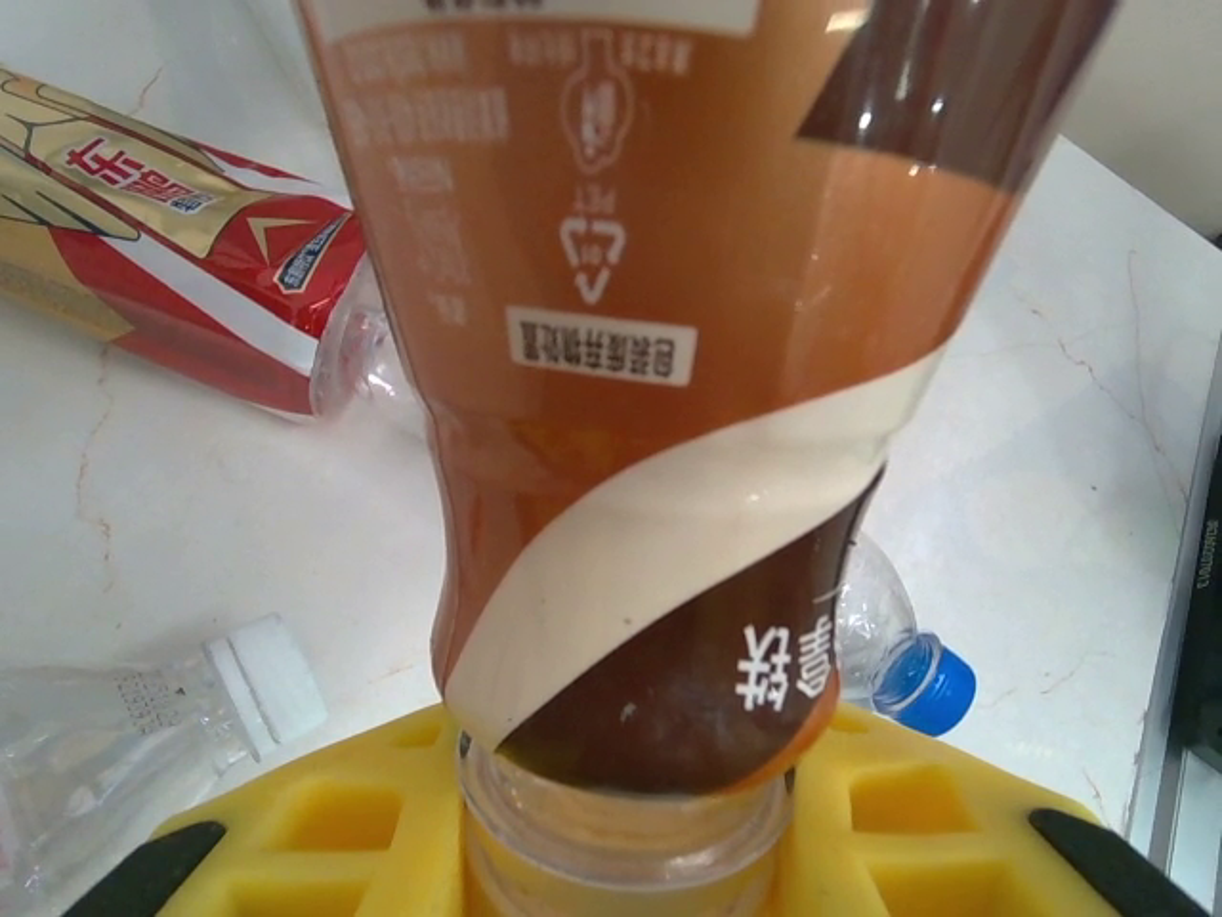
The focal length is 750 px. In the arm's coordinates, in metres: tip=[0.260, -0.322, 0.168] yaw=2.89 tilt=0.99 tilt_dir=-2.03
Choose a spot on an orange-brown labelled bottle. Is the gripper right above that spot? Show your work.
Orange-brown labelled bottle: at (684, 234)
Going straight down, the gripper lands at: (624, 736)
Offset right in the picture ≈ -0.016 m (measured in the arm's xy plane; from this camera angle, the point appears right of the landing spot)
Offset up in the picture ≈ 0.018 m
Picture right, in the arm's axes = (cos(yaw), sin(yaw)) = (cos(2.89), sin(2.89)) = (-0.969, 0.249)
Picture up, in the arm's axes = (-sin(yaw), cos(yaw)) = (-0.249, -0.969)
Move = offset right · picture right + offset up · picture up = -0.016 · (-0.969, 0.249) + 0.018 · (-0.249, -0.969) = (0.011, -0.021) m
New position = tip + move = (0.260, -0.322) + (0.011, -0.021) = (0.271, -0.343) m
Length of the move = √(0.011² + (-0.021)²) = 0.024 m
Lined up (within 0.02 m)? 0.024 ≥ 0.02, so no
